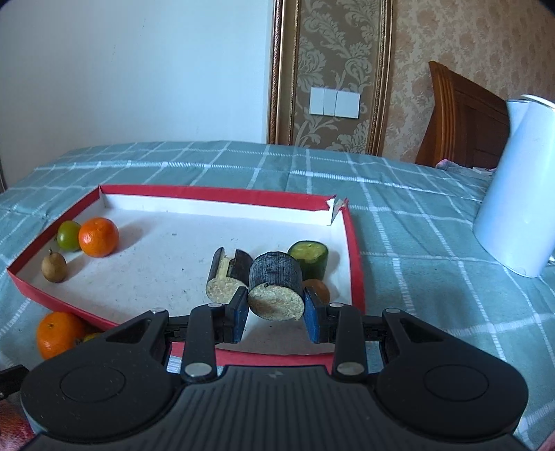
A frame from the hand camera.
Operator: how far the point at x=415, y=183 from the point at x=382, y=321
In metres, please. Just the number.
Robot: 0.448
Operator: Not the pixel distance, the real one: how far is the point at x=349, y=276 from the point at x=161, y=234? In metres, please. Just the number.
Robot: 0.195
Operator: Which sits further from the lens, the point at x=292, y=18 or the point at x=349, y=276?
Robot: point at x=292, y=18
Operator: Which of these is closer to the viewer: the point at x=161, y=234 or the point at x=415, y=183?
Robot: point at x=161, y=234
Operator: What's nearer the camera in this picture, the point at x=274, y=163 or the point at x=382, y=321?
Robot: point at x=382, y=321
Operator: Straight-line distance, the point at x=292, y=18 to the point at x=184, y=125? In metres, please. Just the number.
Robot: 0.499
